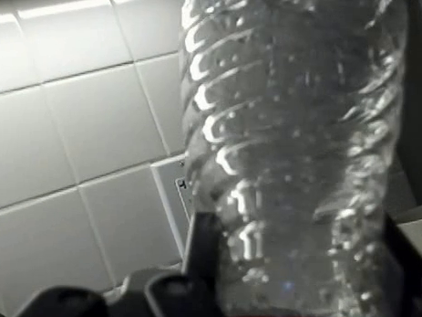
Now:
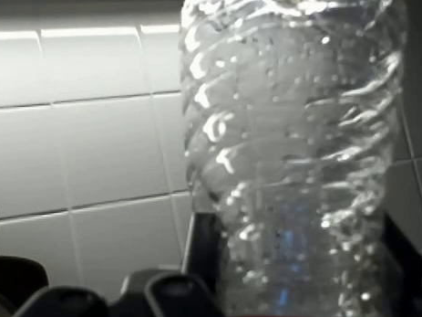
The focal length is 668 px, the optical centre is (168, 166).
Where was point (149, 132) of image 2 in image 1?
[46, 123]
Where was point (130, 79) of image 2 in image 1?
[17, 70]
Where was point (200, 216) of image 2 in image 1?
on the gripper
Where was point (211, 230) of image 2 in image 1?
on the gripper
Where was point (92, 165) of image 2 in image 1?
out of view
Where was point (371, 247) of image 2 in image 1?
on the gripper
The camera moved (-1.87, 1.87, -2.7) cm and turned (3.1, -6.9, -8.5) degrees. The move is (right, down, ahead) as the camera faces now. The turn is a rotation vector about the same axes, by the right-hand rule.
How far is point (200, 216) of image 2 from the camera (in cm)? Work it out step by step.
Same point in image 1: it moves with the camera, so can't triangulate
Estimated depth ~ 15.6 cm
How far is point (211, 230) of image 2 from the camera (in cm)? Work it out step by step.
Same point in image 1: it moves with the camera, so can't triangulate
Estimated depth ~ 14.9 cm
